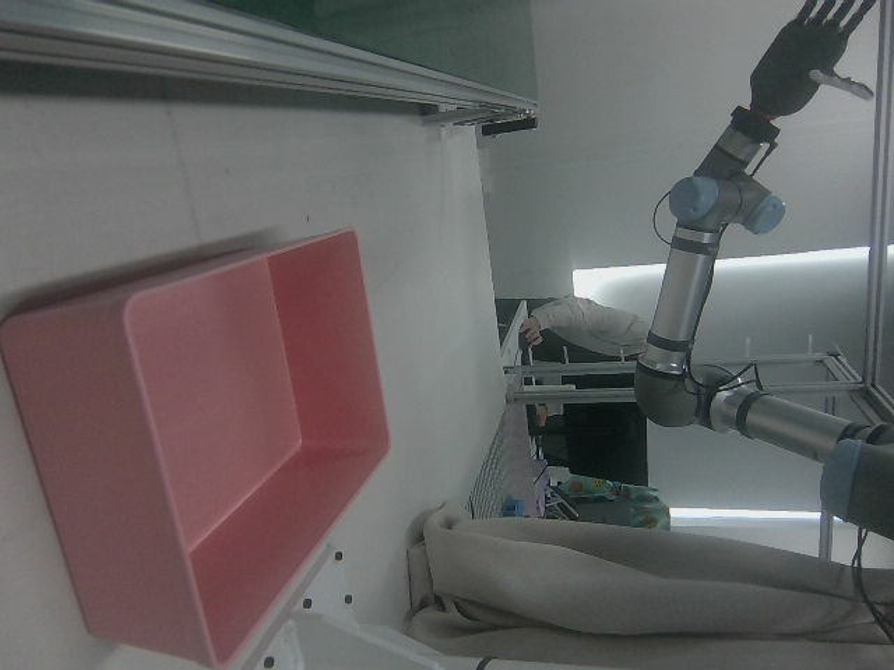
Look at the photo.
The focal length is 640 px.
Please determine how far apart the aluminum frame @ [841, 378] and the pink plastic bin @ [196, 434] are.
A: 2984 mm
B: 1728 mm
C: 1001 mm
B
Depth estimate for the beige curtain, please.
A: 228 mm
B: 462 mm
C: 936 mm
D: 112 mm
C
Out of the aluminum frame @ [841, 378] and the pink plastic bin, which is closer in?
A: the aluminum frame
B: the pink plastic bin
B
